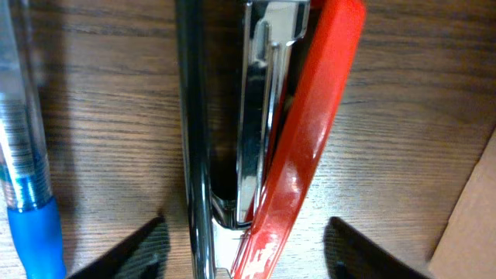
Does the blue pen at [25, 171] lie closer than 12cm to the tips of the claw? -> yes
